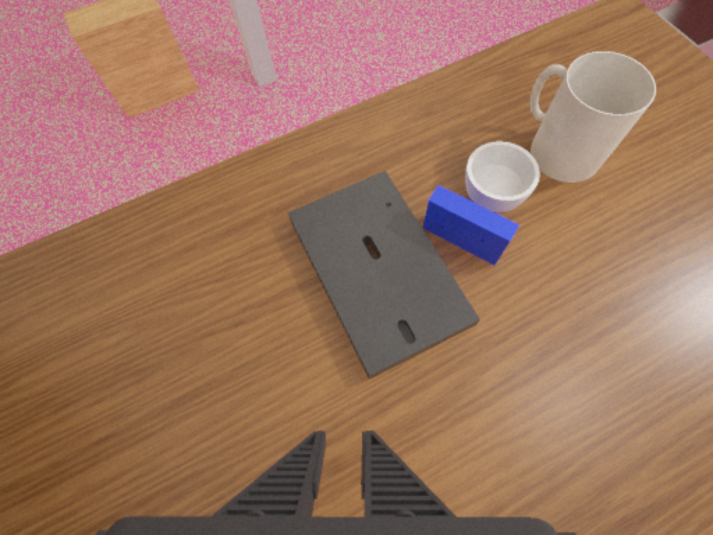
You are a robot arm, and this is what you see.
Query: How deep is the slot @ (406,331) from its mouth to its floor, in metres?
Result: About 0.012 m
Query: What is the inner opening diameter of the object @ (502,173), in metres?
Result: About 0.075 m
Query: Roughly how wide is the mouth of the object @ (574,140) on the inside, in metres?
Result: About 0.088 m
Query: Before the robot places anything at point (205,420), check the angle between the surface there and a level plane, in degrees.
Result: About 0°
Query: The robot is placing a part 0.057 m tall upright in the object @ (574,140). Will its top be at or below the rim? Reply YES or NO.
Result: YES
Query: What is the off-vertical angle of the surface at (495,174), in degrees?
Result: About 90°
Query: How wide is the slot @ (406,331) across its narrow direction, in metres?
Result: About 0.011 m
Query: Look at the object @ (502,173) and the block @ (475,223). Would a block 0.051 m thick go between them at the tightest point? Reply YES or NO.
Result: NO
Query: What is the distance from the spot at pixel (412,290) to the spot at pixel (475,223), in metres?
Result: About 0.097 m
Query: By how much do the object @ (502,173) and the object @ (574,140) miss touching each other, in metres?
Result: About 0.021 m
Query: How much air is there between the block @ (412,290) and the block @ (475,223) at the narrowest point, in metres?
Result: About 0.008 m
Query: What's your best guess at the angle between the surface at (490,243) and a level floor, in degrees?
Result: About 90°
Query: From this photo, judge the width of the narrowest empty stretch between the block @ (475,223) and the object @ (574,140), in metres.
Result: About 0.126 m
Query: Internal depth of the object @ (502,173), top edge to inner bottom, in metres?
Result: About 0.033 m
